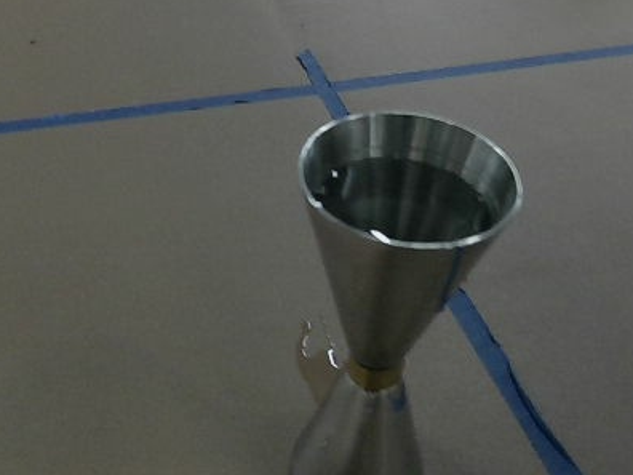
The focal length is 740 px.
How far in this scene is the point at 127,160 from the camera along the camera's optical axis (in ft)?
1.14

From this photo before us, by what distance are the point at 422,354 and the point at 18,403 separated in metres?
0.14

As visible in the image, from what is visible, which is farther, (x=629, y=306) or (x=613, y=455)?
(x=629, y=306)

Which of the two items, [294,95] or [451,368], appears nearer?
[451,368]

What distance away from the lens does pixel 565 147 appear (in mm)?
375

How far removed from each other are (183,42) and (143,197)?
0.457 ft

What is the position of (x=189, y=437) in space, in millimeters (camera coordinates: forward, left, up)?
(243, 41, -64)

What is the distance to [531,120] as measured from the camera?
0.39 metres

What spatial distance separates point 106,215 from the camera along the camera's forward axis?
31.9 centimetres

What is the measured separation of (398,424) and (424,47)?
11.53 inches

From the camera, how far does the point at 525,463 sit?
0.790 feet

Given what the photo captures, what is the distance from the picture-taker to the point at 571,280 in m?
0.30

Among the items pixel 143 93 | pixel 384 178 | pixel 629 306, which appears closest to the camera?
pixel 384 178

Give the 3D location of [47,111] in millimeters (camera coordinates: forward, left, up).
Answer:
(374, 133, 63)

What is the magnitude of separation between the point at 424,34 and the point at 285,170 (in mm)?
164

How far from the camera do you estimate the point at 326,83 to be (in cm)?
40.6

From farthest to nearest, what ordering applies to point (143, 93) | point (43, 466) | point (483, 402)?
point (143, 93)
point (483, 402)
point (43, 466)

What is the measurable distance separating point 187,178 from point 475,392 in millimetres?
162

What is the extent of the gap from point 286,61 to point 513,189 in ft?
0.94

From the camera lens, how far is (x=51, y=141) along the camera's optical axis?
355mm

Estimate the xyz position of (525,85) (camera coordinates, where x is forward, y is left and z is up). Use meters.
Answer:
(0.418, -0.119, 0.087)

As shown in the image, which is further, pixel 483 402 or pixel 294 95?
pixel 294 95

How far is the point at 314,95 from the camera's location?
0.40 meters
